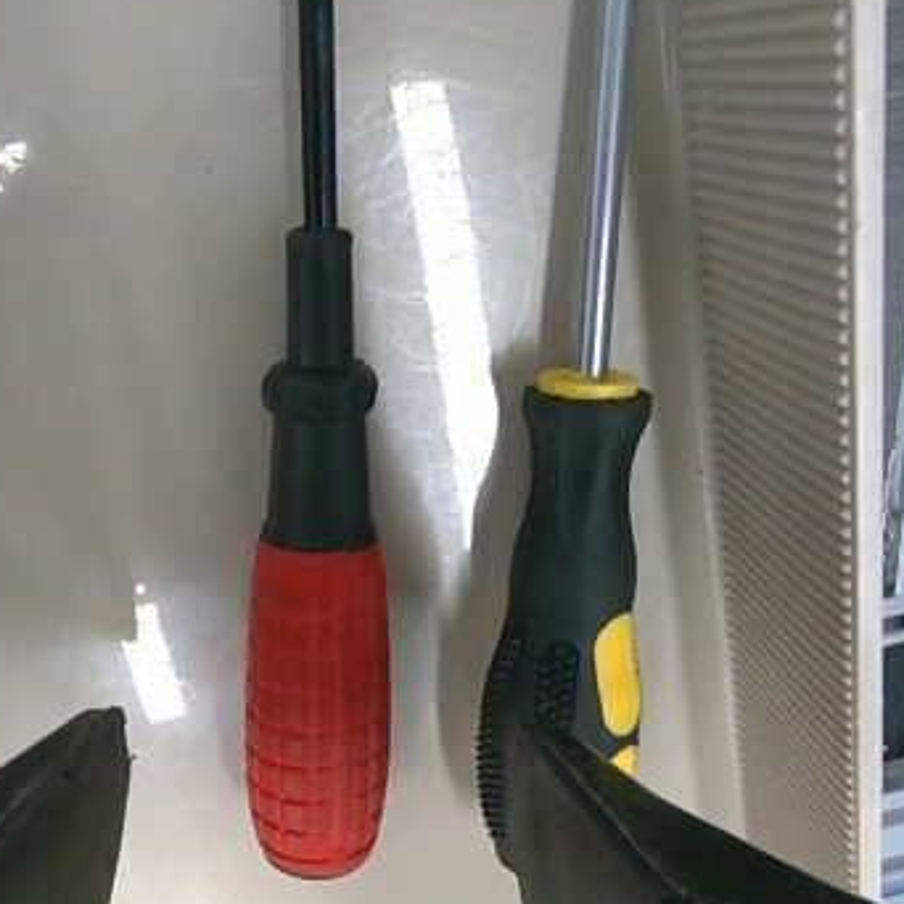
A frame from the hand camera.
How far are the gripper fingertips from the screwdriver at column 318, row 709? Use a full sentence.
The Euclidean distance from the gripper fingertips to the screwdriver at column 318, row 709 is 0.6 cm.
